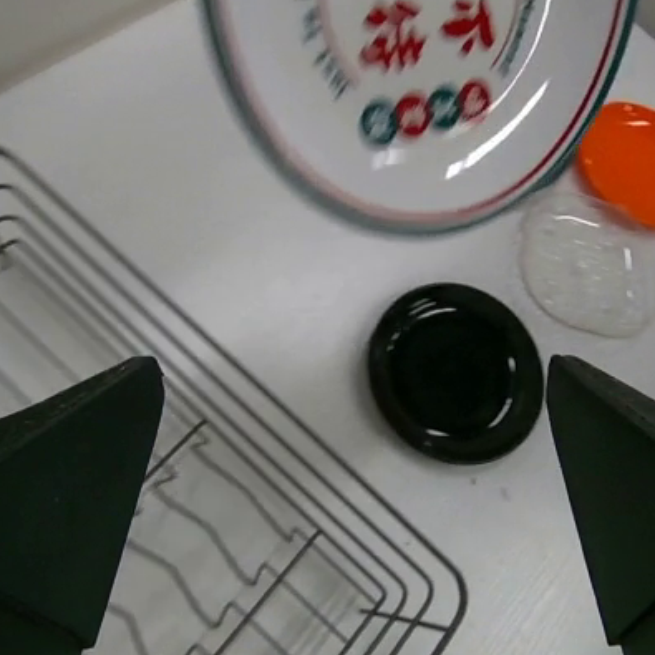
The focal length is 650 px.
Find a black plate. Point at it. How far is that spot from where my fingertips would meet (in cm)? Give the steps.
Where the fingertips would meet: at (348, 370), depth: about 14.9 cm
Black plate: at (456, 368), depth: about 52.5 cm
Ahead = object depth - fingertip depth = 52.5 - 14.9 = 37.6 cm
Right of the fingertips: about 7.2 cm
Down from the fingertips: about 4.0 cm
Straight-line distance = sqrt(ahead^2 + right^2 + down^2) = sqrt(37.6^2 + 7.2^2 + 4.0^2) = 38.5 cm
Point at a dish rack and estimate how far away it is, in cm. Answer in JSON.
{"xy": [272, 571], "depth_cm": 43.9}
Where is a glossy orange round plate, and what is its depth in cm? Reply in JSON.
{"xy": [640, 161], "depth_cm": 67.7}
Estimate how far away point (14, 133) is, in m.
0.51
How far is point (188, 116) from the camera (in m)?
0.56
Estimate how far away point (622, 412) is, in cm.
10.5
